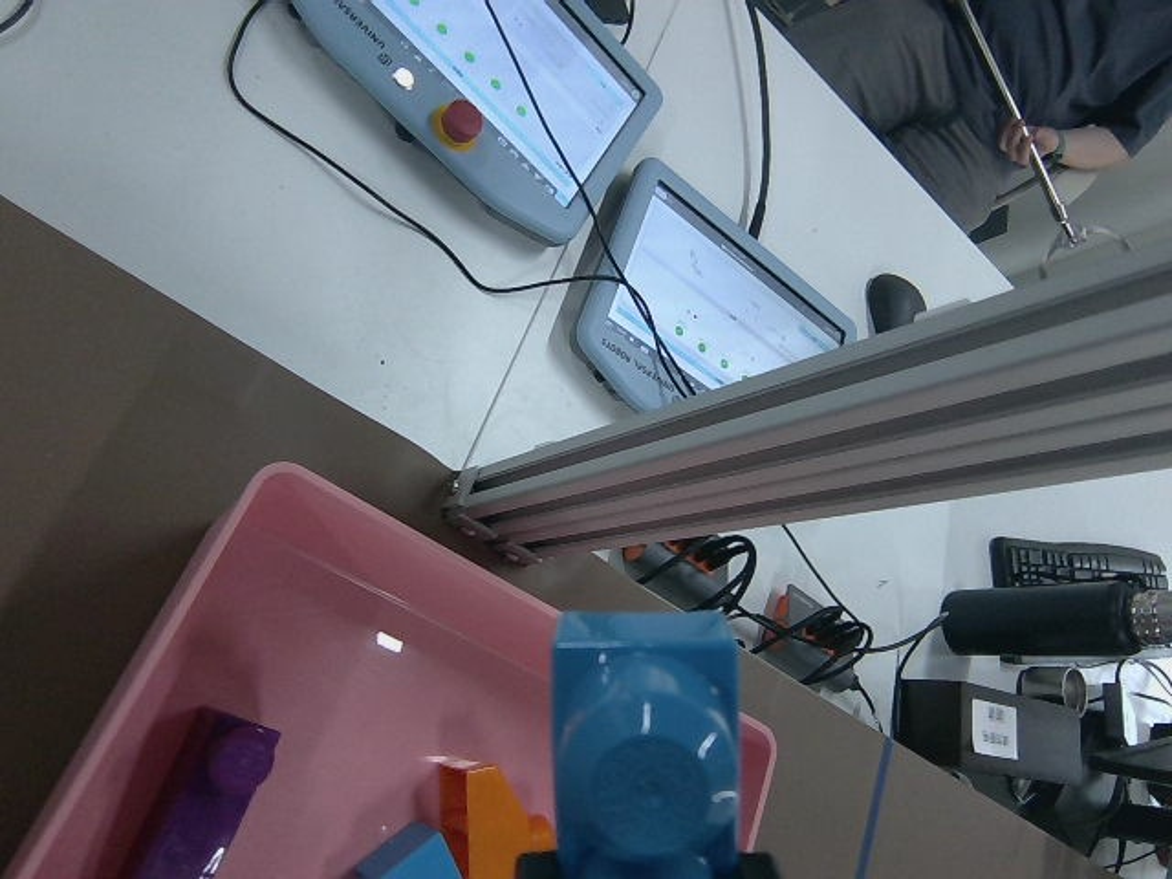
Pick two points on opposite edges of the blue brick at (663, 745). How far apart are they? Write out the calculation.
Physical size ≈ 3.2 cm
Edges: (553, 745), (738, 745)
Size in the image = 738 - 553 = 185 px
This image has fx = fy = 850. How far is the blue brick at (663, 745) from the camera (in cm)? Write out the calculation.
Depth = focal length · physical size / size in the image = 850 · 3.2 / 185 = 14.7 cm
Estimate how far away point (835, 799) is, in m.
0.644
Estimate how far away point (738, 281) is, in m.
0.805
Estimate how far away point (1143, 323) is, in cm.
20.1
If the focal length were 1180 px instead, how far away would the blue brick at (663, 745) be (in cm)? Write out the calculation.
Depth = focal length · physical size / size in the image = 1180 · 3.2 / 185 = 20.4 cm
